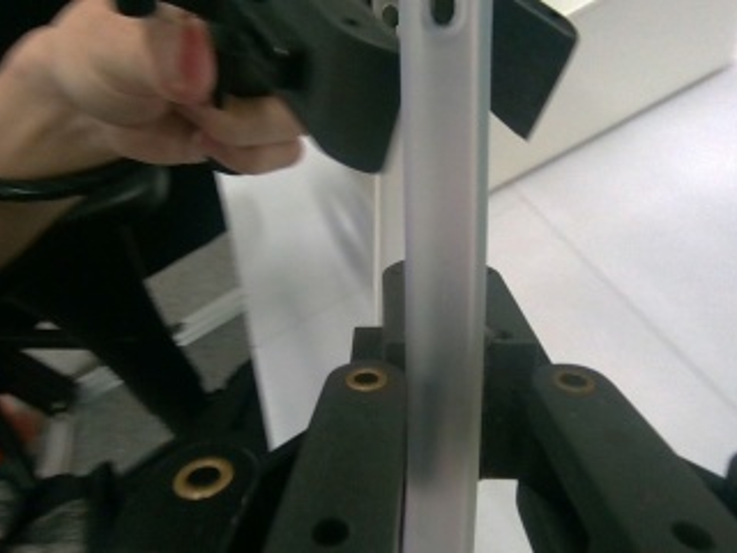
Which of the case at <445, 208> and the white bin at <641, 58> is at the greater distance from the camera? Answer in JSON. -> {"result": "white bin"}
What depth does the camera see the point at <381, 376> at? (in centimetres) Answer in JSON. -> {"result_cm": 7.4}
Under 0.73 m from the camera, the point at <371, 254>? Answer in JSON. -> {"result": true}
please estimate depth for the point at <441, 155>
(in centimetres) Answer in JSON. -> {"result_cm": 6.9}
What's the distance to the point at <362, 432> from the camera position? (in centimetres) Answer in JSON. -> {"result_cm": 6.3}
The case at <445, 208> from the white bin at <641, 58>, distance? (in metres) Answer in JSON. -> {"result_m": 0.295}
